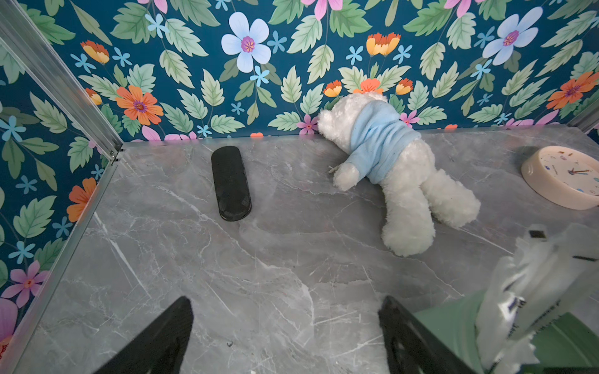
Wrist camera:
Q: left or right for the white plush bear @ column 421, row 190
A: right
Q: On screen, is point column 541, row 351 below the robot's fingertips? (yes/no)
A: yes
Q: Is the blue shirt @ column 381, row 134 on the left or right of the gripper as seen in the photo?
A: right
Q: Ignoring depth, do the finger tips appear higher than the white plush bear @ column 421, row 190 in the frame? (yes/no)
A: no
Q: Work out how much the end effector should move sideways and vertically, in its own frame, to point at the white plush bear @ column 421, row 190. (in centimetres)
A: right 23.4 cm and down 8.2 cm
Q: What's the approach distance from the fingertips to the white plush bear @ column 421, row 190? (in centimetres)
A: 26.6 cm
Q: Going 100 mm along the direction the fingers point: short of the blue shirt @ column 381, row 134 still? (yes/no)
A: yes
